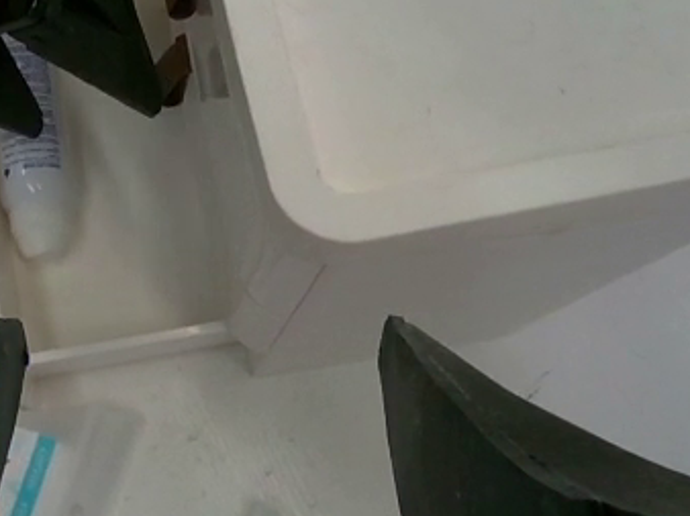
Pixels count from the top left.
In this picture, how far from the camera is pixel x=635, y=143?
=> Around 25.0 centimeters.
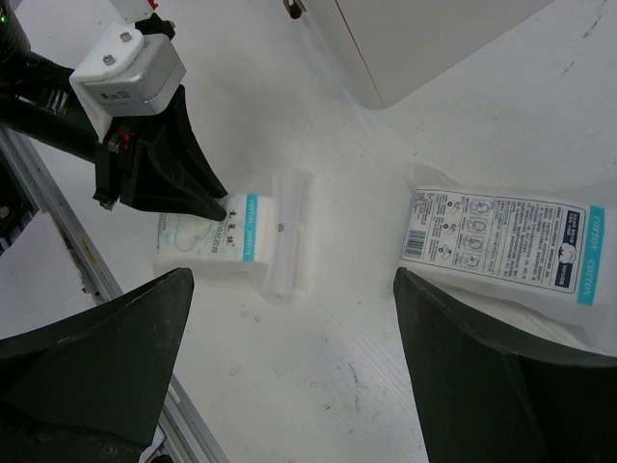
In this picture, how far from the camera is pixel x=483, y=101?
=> Around 31.2 centimeters.
